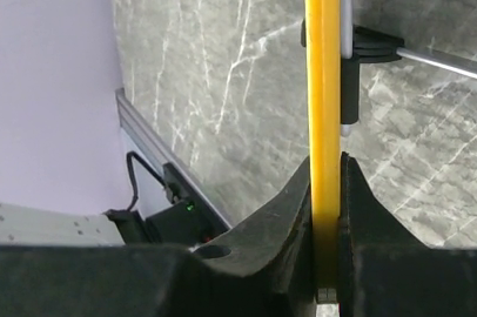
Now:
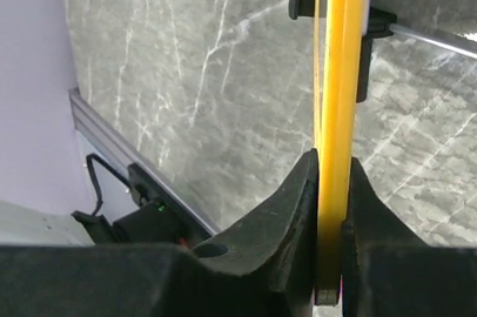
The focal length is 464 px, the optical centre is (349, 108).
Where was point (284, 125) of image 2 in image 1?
[297, 139]
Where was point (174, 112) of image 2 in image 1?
[203, 118]
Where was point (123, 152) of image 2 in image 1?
[160, 151]
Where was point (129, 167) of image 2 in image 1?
[164, 166]
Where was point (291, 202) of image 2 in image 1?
on the gripper
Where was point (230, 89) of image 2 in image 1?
[251, 101]
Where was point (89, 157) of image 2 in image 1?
[129, 155]
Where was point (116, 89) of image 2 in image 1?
[155, 93]
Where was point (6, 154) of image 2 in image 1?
[58, 147]
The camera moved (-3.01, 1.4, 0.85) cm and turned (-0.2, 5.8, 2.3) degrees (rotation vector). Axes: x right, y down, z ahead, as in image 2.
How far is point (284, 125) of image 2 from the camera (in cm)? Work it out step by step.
In image 1: (297, 139)
Lens distortion: small
Without the rotation = (297, 139) rotated by (0.2, -5.8, -2.3) degrees = (250, 141)
Shift in x = 250 - 284 = -34 px
Pixels from centre = 250 - 349 = -99 px
Depth = (focal length × move right - pixels from centre × move ahead) / shift = (464 × (-3.01) - (-99) × 0.85) / (-34) = (-1396.64 - (-84.15)) / (-34) = -1312.49 / (-34) = 38.6 cm
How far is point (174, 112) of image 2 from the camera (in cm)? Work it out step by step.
In image 1: (203, 118)
Lens distortion: small
Without the rotation = (203, 118) rotated by (0.2, -5.8, -2.3) degrees = (150, 124)
Shift in x = 150 - 174 = -24 px
Pixels from centre = 150 - 349 = -199 px
Depth = (focal length × move right - pixels from centre × move ahead) / shift = (464 × (-3.01) - (-199) × 0.85) / (-24) = (-1396.64 - (-169.15)) / (-24) = -1227.49 / (-24) = 51.1 cm
